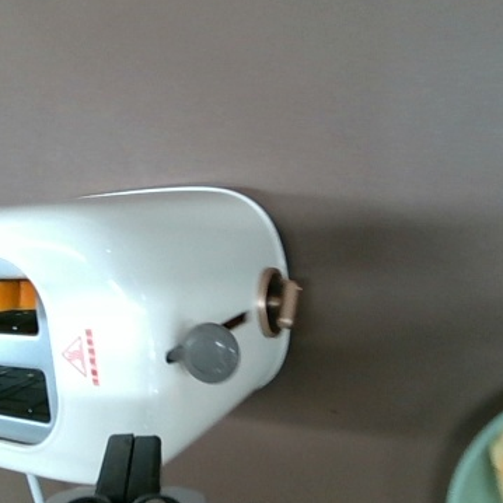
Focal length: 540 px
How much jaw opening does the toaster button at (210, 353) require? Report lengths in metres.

Something like 0.023 metres.

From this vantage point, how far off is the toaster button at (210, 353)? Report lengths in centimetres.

It's 20.9 centimetres away.

